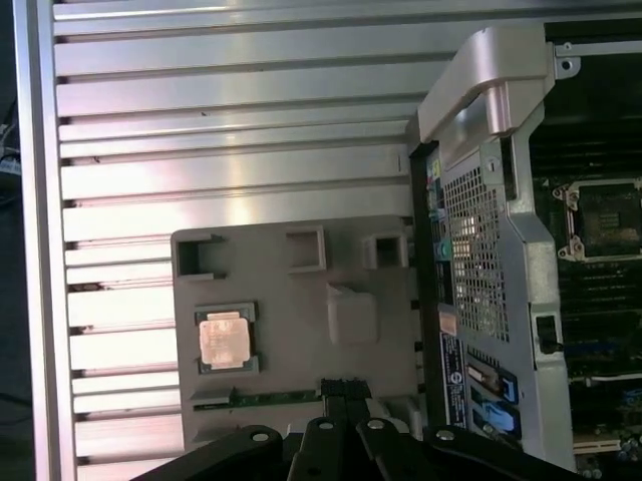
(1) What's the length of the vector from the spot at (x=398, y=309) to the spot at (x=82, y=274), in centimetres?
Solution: 29.6 cm
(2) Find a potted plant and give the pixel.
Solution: No potted plant in view, so I can't say.
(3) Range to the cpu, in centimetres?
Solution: 34.7 cm
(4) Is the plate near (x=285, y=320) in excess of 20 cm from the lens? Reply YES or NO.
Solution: YES
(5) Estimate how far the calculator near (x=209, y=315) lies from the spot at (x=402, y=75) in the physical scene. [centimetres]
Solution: I can't tell, because I don't see any calculator.
